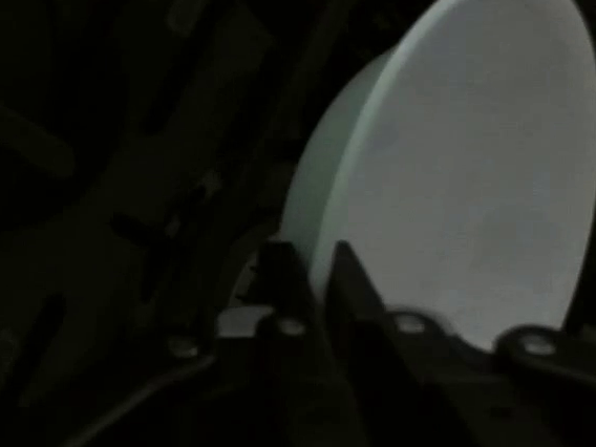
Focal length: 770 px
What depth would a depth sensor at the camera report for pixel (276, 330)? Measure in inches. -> 5.1 in
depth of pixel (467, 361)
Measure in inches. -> 4.9 in
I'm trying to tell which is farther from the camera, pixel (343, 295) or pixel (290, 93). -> Pixel (290, 93)
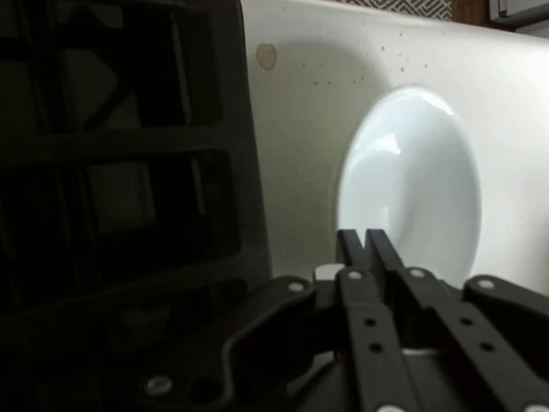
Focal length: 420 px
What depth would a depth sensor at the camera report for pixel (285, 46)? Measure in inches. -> 8.7 in
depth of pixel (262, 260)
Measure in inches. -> 7.0 in
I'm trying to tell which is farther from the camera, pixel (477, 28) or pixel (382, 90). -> Pixel (477, 28)
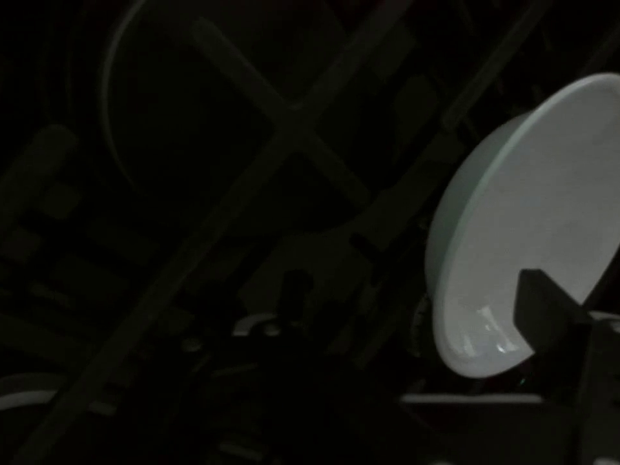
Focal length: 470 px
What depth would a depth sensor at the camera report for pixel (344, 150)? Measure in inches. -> 7.6 in
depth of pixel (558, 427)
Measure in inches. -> 3.4 in
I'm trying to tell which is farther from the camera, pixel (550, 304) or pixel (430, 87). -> Pixel (430, 87)
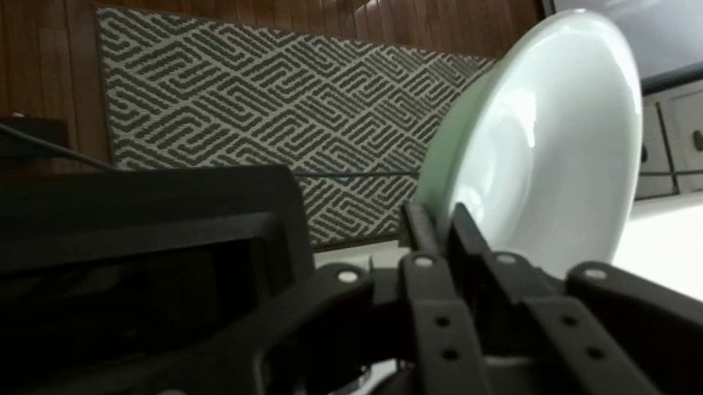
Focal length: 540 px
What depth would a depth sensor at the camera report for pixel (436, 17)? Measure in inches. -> 73.2 in
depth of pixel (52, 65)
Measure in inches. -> 42.8 in
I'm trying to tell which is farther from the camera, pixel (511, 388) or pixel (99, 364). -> Pixel (99, 364)
